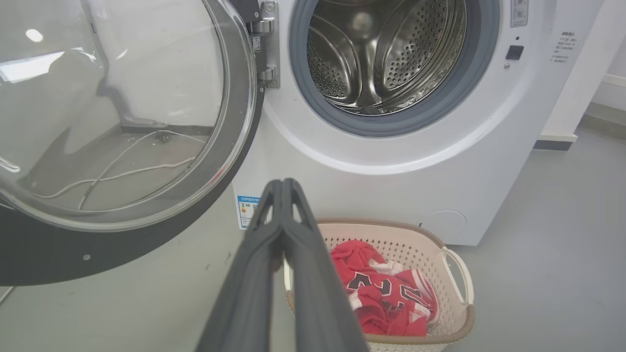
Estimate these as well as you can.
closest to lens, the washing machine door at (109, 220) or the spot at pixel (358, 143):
washing machine door at (109, 220)
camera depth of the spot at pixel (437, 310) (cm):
50.8
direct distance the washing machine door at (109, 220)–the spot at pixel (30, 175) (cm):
7.7
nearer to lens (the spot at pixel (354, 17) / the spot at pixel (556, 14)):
spot at pixel (556, 14)
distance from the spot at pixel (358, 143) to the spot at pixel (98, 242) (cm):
46.8
